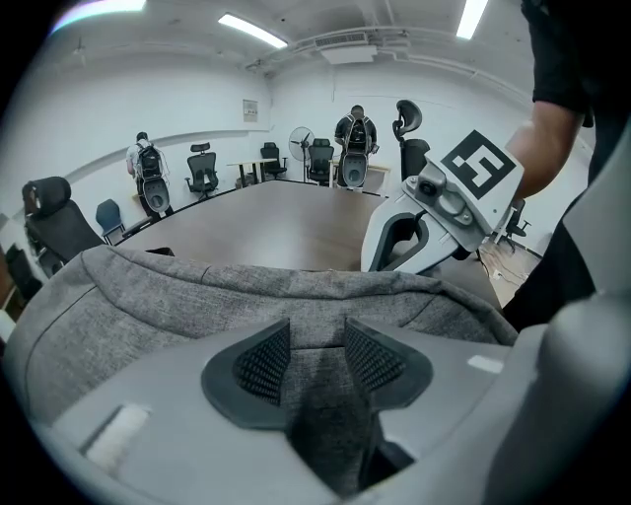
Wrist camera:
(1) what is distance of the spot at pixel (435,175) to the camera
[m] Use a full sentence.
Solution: The z-distance from the camera to the spot at pixel (435,175) is 0.11 m.
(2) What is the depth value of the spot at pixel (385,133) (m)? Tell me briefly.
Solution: The depth of the spot at pixel (385,133) is 2.22 m.
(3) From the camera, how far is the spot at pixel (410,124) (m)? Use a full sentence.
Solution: The spot at pixel (410,124) is at a depth of 0.50 m.
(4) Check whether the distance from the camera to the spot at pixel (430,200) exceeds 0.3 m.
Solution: nope
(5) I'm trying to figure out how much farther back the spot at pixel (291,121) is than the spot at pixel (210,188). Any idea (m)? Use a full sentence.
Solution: Behind the spot at pixel (210,188), at a greater camera distance, sits the spot at pixel (291,121), by 0.70 m.
